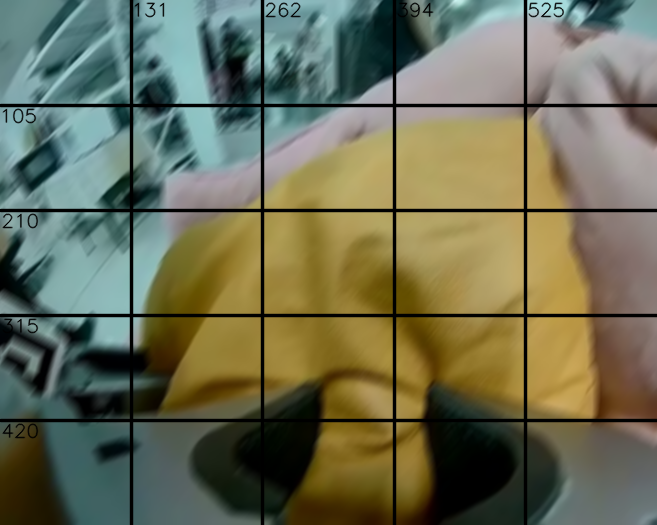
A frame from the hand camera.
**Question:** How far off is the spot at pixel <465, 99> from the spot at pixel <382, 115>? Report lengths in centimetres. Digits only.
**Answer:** 9.4

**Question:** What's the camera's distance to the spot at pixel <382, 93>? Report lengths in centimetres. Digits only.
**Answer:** 23.3

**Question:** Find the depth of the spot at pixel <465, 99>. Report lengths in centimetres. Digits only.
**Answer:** 16.6

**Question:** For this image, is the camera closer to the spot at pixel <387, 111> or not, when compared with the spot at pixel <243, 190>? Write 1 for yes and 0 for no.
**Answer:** 1

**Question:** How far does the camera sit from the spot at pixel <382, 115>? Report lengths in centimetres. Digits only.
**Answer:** 23.1

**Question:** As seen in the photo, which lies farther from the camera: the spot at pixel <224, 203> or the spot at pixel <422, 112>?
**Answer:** spot at pixel <224, 203>

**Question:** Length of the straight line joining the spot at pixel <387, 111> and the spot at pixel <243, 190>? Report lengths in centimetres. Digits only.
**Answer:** 23.7

